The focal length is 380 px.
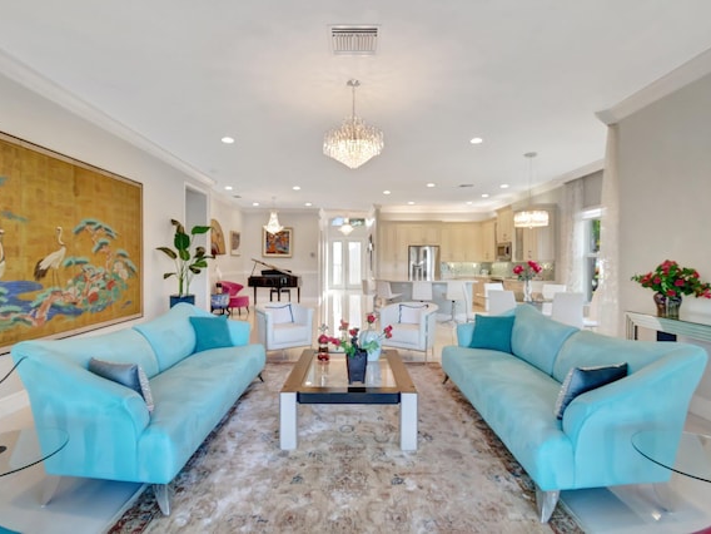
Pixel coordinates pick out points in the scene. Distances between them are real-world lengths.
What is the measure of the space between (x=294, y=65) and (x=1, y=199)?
8.65 ft

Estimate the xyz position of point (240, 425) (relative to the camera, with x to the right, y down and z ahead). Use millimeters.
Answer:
(-920, 1272, 3028)

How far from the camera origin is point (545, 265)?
7.93 m

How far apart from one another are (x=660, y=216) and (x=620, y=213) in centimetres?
56

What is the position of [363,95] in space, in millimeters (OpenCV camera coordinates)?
(79, -1666, 3691)

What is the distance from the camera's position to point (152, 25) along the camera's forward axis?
2582mm

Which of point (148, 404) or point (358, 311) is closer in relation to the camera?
point (148, 404)

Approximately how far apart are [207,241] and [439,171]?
4.61 m

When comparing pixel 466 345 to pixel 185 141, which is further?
pixel 185 141

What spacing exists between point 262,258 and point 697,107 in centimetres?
1037

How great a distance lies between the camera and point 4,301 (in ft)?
10.2

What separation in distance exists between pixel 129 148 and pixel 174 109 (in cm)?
129

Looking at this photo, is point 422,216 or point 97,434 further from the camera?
point 422,216

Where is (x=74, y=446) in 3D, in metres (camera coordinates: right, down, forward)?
(-1.46, 0.93, 1.95)

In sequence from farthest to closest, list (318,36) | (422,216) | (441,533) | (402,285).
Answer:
(422,216) → (402,285) → (318,36) → (441,533)

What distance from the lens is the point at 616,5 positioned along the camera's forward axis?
2.41 metres

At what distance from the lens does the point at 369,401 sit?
8.63 feet

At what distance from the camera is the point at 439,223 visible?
10775 mm

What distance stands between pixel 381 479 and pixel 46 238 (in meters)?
3.63

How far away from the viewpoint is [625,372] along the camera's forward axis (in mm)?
2136

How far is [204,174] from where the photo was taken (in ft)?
22.8

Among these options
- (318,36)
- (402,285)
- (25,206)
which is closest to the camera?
(318,36)

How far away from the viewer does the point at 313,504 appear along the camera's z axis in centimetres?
206
